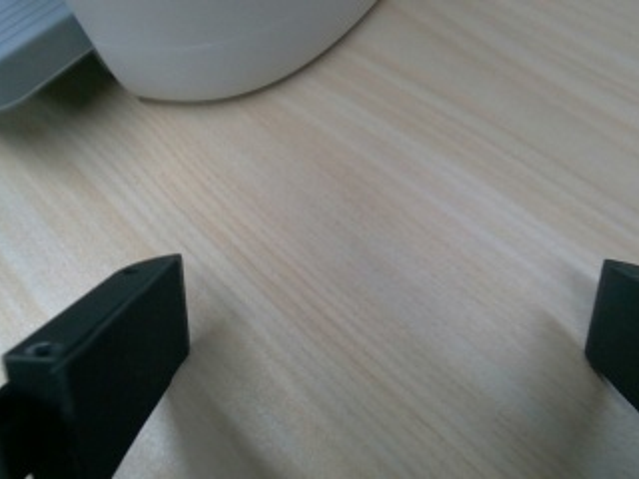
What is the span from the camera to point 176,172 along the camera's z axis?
12.4cm

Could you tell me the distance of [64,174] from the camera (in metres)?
0.125

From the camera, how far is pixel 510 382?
9.5 centimetres

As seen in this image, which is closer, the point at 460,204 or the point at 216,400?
the point at 216,400

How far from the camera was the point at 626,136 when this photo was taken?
125mm

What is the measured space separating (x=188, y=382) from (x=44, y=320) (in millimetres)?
39

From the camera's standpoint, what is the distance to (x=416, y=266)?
4.29 inches

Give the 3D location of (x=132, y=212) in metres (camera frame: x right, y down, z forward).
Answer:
(-0.050, -0.007, 0.119)

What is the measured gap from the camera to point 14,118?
0.443ft

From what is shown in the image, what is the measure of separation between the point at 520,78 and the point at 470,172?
44 millimetres

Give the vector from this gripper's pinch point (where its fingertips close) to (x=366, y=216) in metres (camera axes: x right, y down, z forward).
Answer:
(-0.002, -0.013, 0.004)

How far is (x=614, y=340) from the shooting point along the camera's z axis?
7.6 cm

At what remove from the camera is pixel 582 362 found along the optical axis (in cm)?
9.6

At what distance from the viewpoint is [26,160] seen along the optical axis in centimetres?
12.8

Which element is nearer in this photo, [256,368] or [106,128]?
[256,368]

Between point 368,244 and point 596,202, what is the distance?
2.56 inches

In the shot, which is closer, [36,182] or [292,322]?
[292,322]

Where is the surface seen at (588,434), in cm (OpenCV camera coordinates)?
(5.8, 4.2, 9.0)

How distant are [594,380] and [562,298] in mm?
20

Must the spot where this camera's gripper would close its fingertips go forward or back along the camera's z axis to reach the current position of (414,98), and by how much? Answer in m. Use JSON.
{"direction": "forward", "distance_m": 0.023}

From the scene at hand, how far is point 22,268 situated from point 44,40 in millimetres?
56

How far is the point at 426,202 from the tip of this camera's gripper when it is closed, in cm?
2.3

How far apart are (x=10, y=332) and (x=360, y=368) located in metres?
0.082

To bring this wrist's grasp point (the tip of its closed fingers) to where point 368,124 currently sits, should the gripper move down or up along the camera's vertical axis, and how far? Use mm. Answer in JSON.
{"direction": "up", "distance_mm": 41}

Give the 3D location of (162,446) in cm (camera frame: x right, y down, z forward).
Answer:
(-3.3, 4.3, 9.2)
